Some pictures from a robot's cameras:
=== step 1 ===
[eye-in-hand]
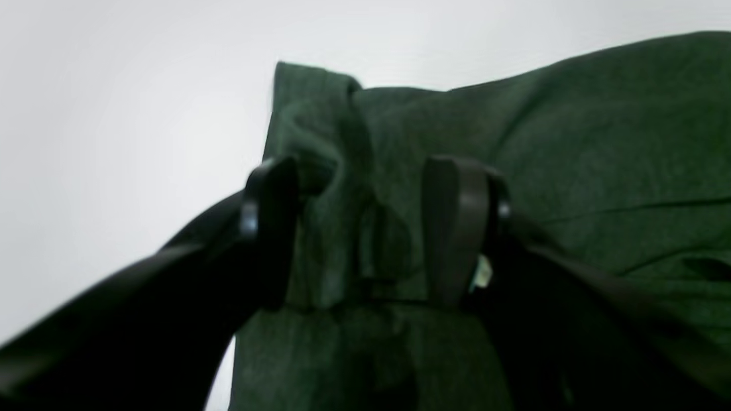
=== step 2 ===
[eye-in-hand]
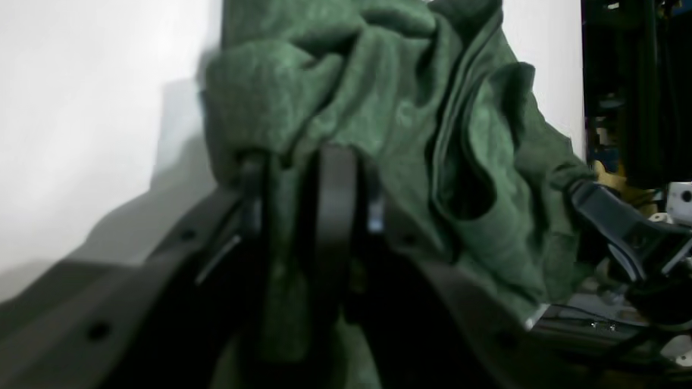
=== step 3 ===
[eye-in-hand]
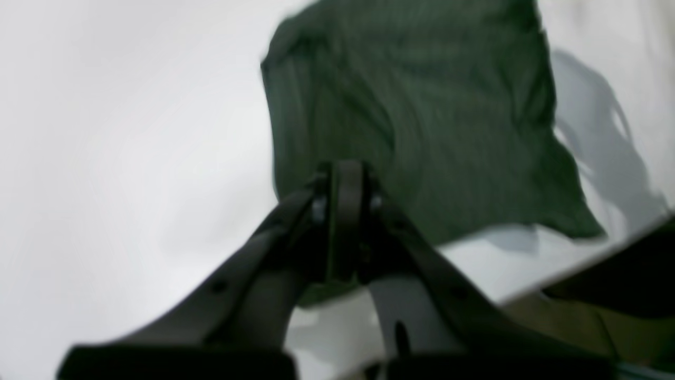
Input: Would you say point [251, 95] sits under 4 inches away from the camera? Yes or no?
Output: No
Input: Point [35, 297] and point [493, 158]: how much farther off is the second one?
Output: 3.4 inches
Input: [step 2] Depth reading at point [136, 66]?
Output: 4.5 inches
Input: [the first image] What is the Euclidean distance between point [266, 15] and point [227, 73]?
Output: 1.3 inches
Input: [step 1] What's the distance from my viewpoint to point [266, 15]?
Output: 6.4 inches
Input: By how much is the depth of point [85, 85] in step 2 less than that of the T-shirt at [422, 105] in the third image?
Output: 4.7 inches
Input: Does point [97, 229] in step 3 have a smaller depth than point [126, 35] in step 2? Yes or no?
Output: No
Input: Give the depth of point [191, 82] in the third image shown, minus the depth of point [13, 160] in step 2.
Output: 3.4 inches
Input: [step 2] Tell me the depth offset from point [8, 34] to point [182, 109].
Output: 1.4 inches
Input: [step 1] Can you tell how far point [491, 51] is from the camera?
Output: 6.8 inches
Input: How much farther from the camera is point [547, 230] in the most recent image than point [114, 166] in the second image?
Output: 5.8 inches
